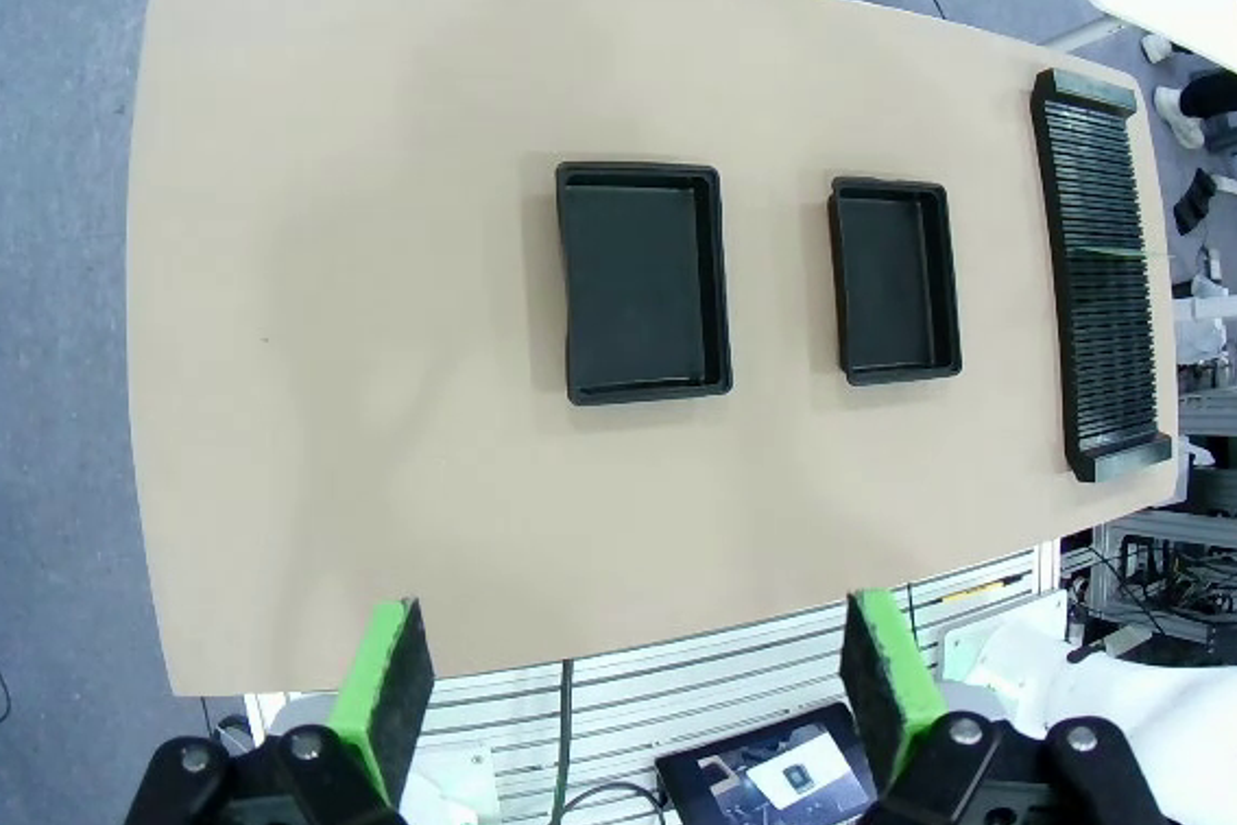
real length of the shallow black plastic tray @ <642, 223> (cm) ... 19
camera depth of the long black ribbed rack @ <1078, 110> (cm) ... 82
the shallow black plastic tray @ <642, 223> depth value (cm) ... 65
